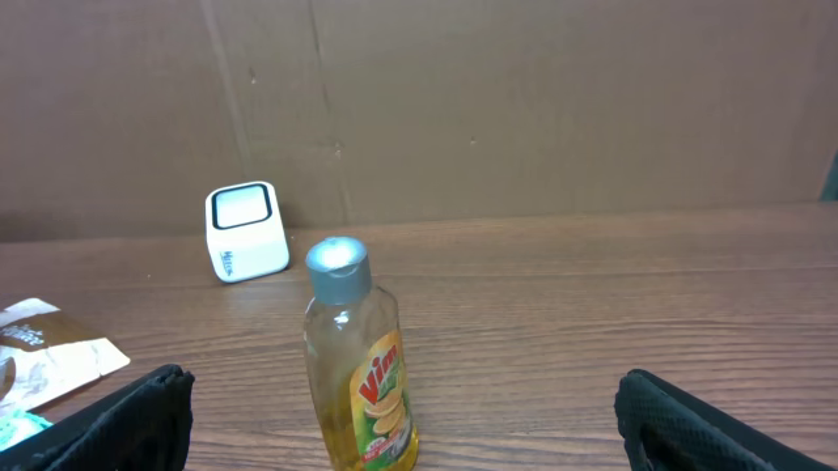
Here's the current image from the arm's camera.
How far in front of the tool tip does the bottle sit along the gripper's axis, ignoring sideways offset? Answer: 10.8 centimeters
Does the bottle appear on the left or right relative to the tool tip? Answer: Left
